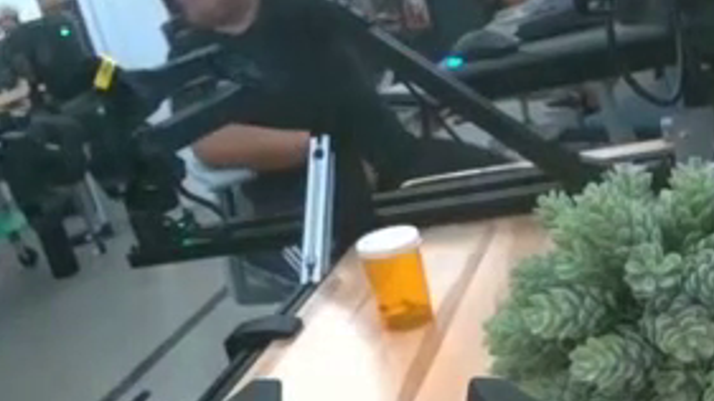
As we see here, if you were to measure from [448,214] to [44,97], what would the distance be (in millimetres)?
417

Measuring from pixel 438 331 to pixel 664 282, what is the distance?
0.974 ft

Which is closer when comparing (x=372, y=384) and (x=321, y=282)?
(x=372, y=384)

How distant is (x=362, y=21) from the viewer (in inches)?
30.24

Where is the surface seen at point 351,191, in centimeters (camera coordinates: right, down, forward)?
(-0.7, -0.7, 82.2)

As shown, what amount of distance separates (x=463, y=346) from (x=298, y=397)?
0.378ft

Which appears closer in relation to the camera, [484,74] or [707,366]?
[707,366]

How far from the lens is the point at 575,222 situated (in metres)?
0.332

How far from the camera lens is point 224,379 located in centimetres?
59.2

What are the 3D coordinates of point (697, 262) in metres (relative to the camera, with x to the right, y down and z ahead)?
(0.116, 0.022, 0.291)

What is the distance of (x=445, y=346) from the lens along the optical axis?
21.96 inches

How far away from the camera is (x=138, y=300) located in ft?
11.546

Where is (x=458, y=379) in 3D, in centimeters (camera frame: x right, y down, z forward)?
(6.2, 11.1, 51.0)

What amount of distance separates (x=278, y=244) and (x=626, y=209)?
59.5cm

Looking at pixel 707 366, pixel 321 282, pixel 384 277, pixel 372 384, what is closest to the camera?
pixel 707 366

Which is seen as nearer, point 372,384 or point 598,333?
point 598,333

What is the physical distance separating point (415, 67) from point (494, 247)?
7.13 inches

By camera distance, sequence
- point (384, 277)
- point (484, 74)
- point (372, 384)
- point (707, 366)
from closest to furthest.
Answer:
point (707, 366) → point (372, 384) → point (384, 277) → point (484, 74)

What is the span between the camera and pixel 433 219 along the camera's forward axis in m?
0.820

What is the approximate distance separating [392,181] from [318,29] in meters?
0.180

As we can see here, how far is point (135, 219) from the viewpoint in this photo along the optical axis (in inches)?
36.27

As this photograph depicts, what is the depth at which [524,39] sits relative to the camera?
1334 millimetres

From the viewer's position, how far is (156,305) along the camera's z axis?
342.5 cm
